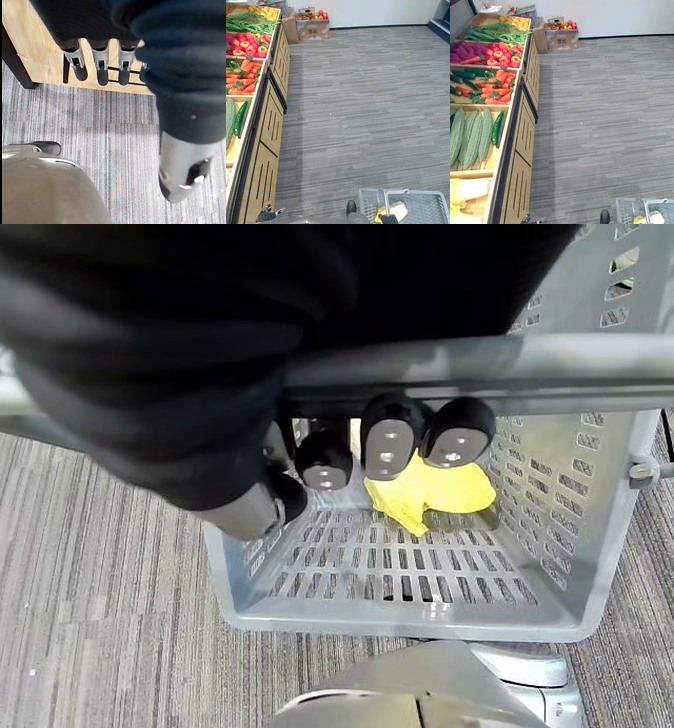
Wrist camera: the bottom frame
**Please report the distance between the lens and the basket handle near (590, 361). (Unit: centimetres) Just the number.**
7.2

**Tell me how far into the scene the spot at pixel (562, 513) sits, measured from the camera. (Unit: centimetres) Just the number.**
22.9

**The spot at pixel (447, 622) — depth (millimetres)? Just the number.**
242

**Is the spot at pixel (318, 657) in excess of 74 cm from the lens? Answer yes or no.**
No

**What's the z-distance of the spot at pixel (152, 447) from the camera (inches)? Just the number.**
2.2

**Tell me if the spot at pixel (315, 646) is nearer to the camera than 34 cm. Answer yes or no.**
No

